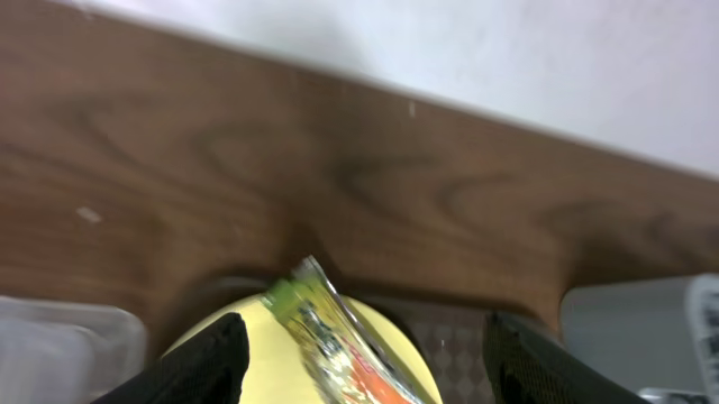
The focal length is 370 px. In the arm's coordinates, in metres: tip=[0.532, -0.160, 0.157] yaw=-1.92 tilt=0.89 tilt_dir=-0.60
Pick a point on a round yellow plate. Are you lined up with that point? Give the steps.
Round yellow plate: at (278, 382)
Going straight down, the gripper lands at: (289, 344)
Offset right in the picture ≈ -0.004 m
Offset up in the picture ≈ -0.021 m
Picture right, in the arm's axes = (cos(yaw), sin(yaw)) = (cos(-1.92), sin(-1.92)) = (-0.342, -0.940)
Picture up, in the arm's axes = (-sin(yaw), cos(yaw)) = (0.940, -0.342)
Move = offset right * picture right + offset up * picture up = -0.004 * (-0.342, -0.940) + (-0.021) * (0.940, -0.342) = (-0.018, 0.011) m
Target = tip + move = (0.532, -0.160) + (-0.018, 0.011) = (0.514, -0.149) m
Distance to move = sqrt((-0.018)^2 + 0.011^2) = 0.021 m
Lined up (within 0.02 m)? 0.021 >= 0.02, so no
